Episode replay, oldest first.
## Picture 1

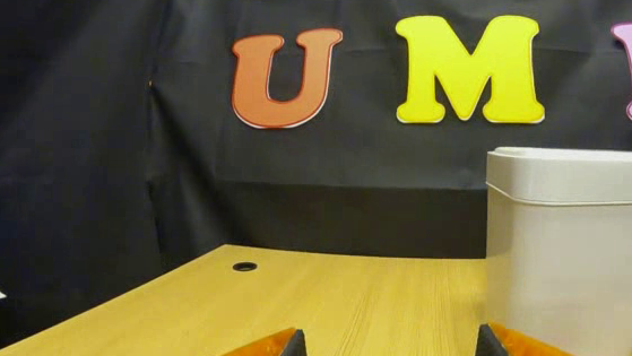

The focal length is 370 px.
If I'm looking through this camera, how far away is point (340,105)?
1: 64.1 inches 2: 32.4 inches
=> 2
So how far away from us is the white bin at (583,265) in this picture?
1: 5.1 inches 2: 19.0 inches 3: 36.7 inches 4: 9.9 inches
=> 4
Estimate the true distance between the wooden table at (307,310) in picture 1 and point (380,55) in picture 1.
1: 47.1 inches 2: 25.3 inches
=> 2
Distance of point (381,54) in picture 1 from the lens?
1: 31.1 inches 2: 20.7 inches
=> 1
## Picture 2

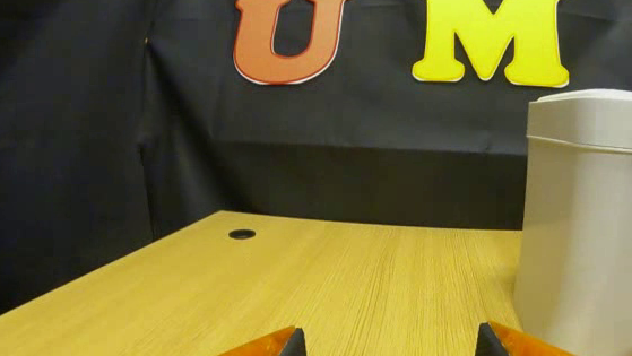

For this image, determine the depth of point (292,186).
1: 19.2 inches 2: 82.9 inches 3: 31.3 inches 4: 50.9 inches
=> 3
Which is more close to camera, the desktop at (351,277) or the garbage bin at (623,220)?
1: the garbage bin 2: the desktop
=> 1
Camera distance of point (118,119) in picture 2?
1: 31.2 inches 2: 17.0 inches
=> 1
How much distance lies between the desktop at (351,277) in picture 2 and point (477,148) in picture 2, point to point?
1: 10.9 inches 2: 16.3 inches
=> 2
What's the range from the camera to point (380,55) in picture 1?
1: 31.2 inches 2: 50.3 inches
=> 1
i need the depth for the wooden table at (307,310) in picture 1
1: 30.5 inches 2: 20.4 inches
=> 2
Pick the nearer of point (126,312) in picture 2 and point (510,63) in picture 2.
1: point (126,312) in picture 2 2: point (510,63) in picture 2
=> 1
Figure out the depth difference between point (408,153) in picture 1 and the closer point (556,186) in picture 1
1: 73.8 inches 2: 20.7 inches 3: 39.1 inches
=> 2
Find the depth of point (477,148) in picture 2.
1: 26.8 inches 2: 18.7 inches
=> 1
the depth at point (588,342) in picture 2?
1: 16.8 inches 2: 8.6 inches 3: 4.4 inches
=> 2
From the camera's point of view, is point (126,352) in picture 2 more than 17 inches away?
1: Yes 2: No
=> 2
